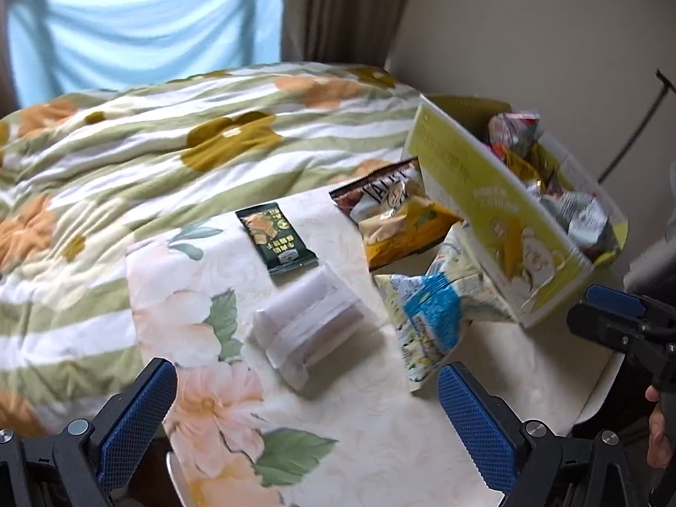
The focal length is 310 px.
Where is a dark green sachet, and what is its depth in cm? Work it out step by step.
Pixel: (276, 238)
Opposite edges: (255, 249), (293, 227)
Size in the image = sqrt((293 - 255)^2 + (249 - 227)^2) = 44 px
Physical size: about 4.8 cm
Distance = focal length * physical size / size in the image = 310 * 4.8 / 44 = 33.8 cm
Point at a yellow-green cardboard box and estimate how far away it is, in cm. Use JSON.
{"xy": [500, 218], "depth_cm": 29.5}
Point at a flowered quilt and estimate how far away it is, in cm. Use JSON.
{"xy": [57, 193], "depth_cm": 59.1}
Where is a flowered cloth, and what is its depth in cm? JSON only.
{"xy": [299, 450], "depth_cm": 22.3}
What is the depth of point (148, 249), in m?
0.318
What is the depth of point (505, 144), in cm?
37.6
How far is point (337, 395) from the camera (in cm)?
25.2
